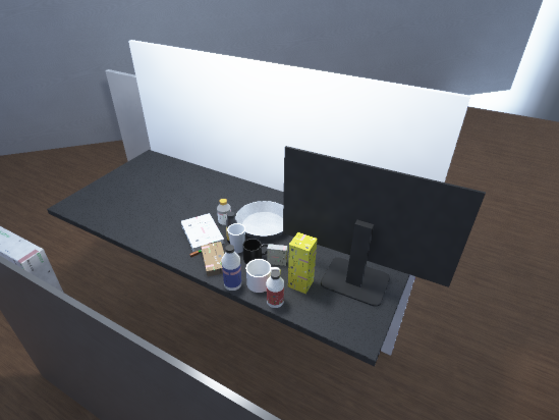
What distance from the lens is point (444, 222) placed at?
1.150 m

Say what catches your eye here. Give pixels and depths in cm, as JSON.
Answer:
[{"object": "book", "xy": [202, 231], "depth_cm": 161.4}, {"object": "pan", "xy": [262, 219], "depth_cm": 172.0}, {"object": "monitor", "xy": [376, 221], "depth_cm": 125.4}, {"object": "mug", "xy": [253, 254], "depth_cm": 146.4}]

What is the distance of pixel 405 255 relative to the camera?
4.180 ft

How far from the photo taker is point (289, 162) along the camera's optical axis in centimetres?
127.8

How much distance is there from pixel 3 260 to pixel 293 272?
3.339 ft

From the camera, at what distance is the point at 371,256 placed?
134.0 cm

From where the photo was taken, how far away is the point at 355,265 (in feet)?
4.455

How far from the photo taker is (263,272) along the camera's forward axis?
1.450 m

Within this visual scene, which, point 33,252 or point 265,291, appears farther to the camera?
point 33,252

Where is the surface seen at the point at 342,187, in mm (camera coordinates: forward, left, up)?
(1238, -199, 72)

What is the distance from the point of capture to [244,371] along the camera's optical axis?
210.3 cm

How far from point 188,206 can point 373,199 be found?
0.917 meters

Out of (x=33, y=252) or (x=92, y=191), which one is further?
(x=33, y=252)

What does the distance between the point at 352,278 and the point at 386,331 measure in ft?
0.693

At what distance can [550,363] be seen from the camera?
2176 mm

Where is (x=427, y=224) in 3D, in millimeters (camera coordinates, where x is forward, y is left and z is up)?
(1178, -439, -44)

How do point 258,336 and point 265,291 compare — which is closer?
point 265,291

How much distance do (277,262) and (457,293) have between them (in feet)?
5.280
